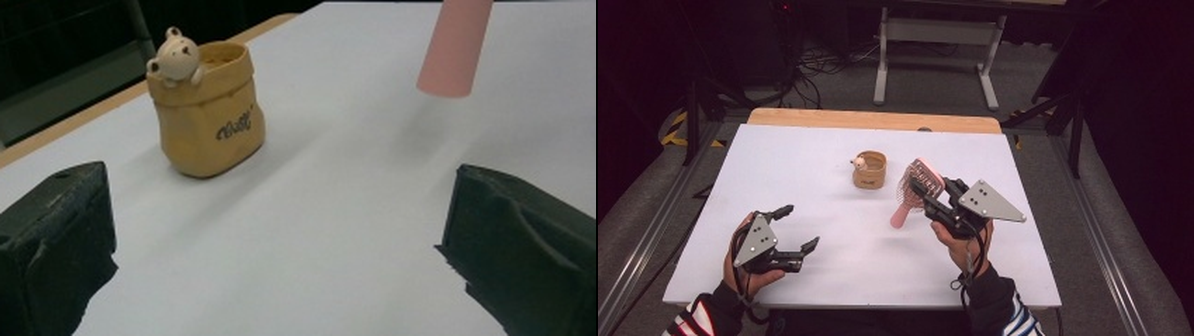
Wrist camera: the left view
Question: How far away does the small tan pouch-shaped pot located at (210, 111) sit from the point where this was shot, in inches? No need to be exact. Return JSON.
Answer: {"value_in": 11}

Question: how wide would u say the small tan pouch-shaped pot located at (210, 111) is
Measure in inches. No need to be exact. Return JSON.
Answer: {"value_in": 3}

